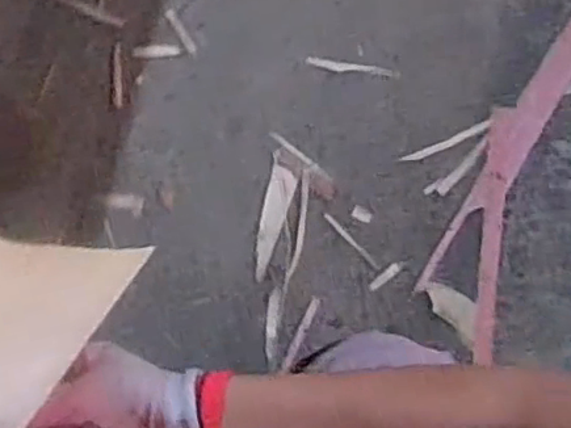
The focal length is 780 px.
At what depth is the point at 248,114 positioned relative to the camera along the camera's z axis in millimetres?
1525

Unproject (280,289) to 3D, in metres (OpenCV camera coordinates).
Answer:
(-0.010, 0.147, 1.522)

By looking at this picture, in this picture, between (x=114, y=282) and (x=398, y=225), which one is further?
(x=398, y=225)

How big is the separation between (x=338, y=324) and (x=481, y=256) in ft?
1.029

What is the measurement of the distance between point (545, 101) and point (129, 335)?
0.933 m

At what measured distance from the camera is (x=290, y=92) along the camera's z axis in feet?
5.028

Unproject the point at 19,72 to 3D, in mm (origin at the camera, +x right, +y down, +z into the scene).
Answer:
(-518, -274, 1509)

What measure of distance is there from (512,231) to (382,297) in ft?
0.971

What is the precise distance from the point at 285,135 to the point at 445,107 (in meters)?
0.324

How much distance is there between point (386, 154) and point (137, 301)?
56.5 cm

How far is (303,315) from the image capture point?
1.524 meters

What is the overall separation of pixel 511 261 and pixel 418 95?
38.2cm

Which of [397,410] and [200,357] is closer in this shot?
[397,410]

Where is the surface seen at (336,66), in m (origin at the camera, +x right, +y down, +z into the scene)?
(0.101, -0.291, 1.542)

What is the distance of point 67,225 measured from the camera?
60.52 inches

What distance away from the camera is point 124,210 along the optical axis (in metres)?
1.530

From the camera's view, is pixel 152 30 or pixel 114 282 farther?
pixel 152 30

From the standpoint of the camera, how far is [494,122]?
155.1 centimetres

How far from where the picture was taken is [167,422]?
52.5cm

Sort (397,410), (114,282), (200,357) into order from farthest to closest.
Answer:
(200,357), (397,410), (114,282)

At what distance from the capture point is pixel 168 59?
1.517m

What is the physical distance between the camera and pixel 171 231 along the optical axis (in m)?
1.524

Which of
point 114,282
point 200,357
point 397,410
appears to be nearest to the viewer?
point 114,282
